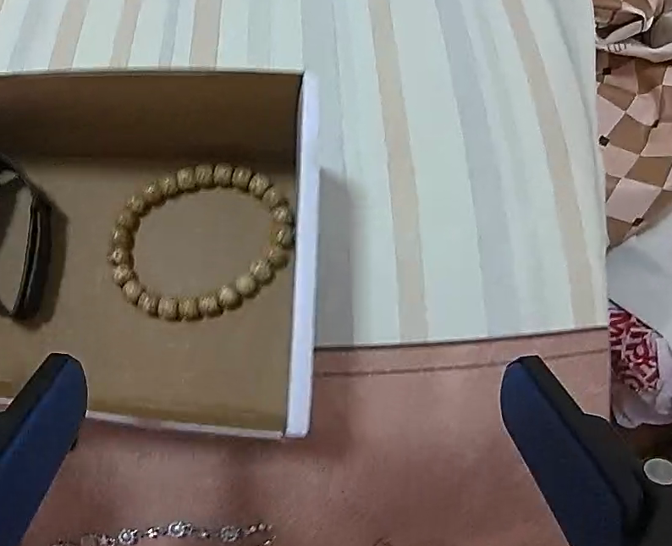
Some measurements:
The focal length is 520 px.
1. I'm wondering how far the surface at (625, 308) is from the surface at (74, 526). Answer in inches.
22.9 in.
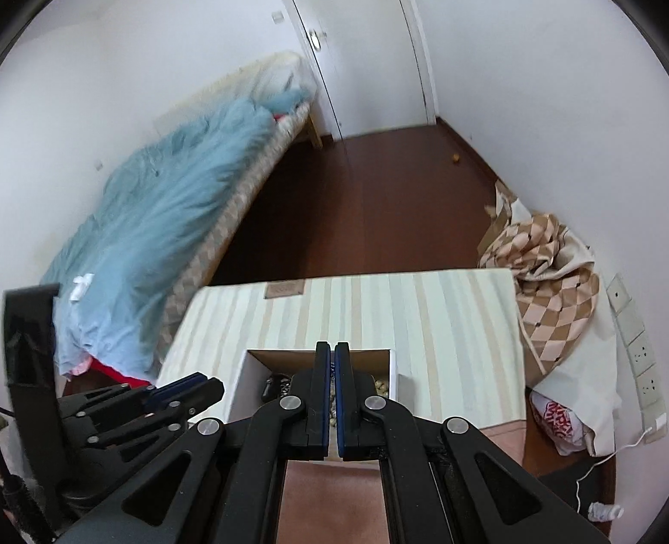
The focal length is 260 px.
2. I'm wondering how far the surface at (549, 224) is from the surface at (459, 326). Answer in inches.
20.8 in.
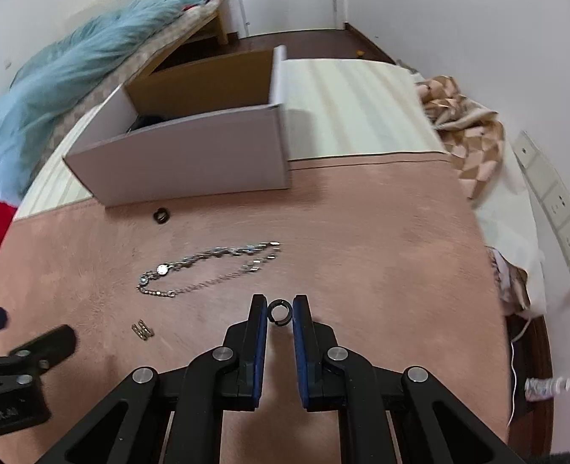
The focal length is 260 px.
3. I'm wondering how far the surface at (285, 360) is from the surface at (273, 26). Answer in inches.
99.0 in.
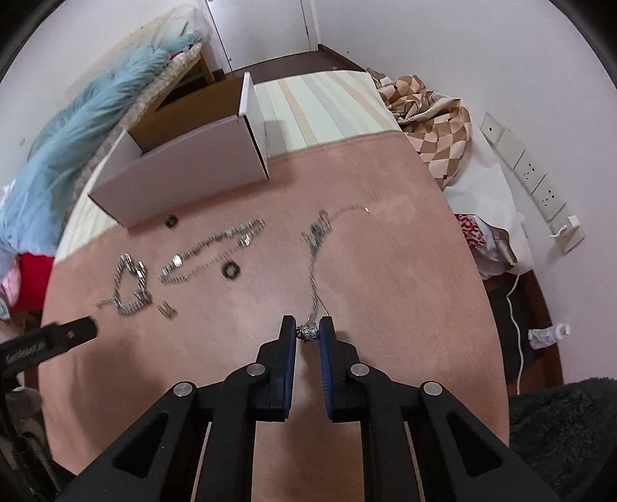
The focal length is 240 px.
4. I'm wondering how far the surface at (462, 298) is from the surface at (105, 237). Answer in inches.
14.9 in.
